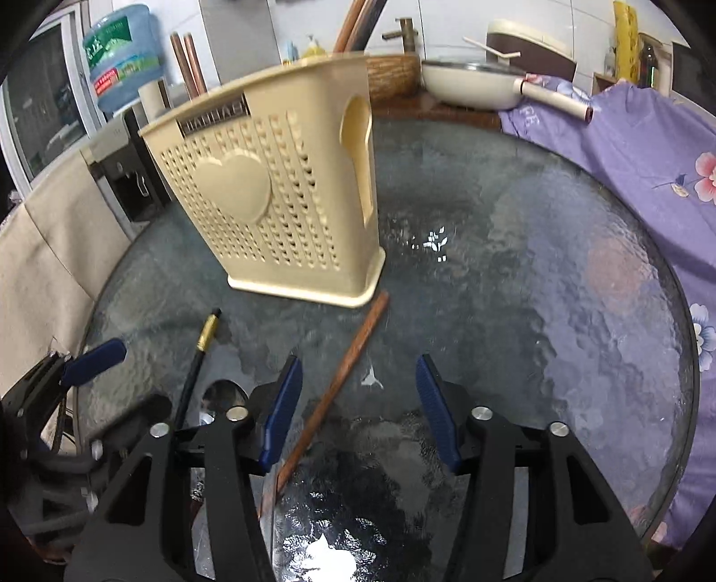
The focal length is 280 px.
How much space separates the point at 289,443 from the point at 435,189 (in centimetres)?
28.6

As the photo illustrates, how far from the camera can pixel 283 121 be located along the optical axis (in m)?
0.101

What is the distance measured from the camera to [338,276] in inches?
7.06

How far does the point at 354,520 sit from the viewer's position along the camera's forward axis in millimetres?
106

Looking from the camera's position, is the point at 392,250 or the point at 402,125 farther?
the point at 402,125

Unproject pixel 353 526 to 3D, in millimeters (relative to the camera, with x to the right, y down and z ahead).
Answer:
(-2, 123, 104)

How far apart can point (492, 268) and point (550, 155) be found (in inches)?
13.52

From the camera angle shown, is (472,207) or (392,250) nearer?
(392,250)

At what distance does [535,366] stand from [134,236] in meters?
1.297

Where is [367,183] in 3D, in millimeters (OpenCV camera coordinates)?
(6, -66, 164)

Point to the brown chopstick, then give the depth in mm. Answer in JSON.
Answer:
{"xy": [333, 390], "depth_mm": 153}

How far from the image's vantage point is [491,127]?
1.663ft

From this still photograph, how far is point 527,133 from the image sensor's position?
47.9 cm

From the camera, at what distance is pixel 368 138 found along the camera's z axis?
0.146 meters

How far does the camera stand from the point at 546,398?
130 mm

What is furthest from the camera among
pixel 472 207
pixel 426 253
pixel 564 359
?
pixel 472 207

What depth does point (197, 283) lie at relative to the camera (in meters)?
0.248

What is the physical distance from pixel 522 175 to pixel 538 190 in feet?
0.130
